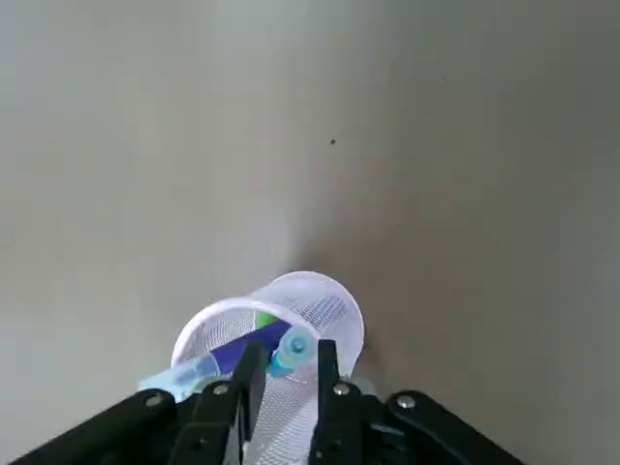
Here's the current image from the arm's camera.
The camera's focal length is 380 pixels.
Prompt: Find the distance between the blue pen at (288, 348) and the camera. Measure in millimeters. Roughly is fine.
Response: 174 millimetres

Prompt: Less than 100 millimetres from the camera: is that where pixel (570, 373) is?
Response: nope

Prompt: Compare the depth of pixel (277, 165) and pixel (403, 433). Which is farther?
Response: pixel (277, 165)

Prompt: Which of pixel (258, 316) and pixel (201, 127) is the camera farther from?
Response: pixel (201, 127)

Prompt: Is the camera more than 100 millimetres away from pixel (490, 195)?
Response: yep

